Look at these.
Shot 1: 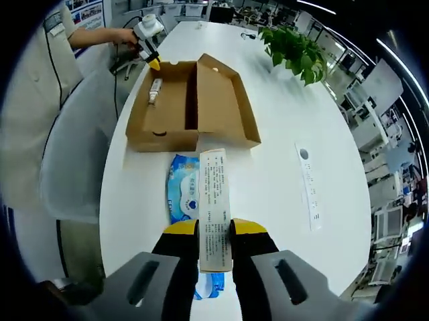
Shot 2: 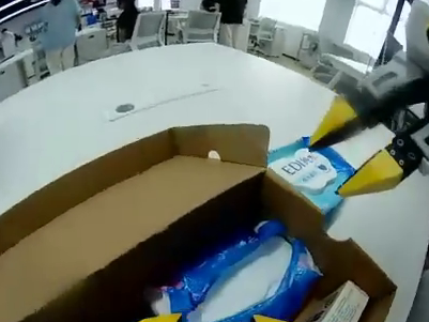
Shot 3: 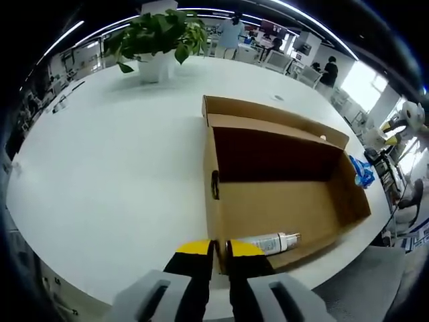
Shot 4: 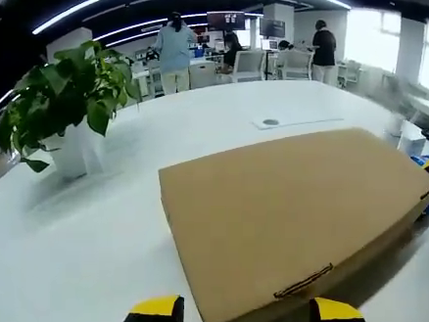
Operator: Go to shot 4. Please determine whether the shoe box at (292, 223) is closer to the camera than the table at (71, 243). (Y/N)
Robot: Y
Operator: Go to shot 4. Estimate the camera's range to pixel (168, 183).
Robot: 17.9 cm
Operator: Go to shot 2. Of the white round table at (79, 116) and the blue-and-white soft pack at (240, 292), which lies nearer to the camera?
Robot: the blue-and-white soft pack
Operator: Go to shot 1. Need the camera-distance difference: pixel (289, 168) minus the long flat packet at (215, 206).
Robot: 25.9 cm
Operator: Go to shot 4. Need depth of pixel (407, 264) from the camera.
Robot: 14.4 cm
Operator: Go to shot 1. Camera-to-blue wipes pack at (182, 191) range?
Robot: 26.6 cm
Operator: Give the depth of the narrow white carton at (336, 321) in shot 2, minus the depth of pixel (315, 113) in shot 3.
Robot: -39.7 cm
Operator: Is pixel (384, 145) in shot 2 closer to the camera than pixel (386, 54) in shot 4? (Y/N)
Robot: Y
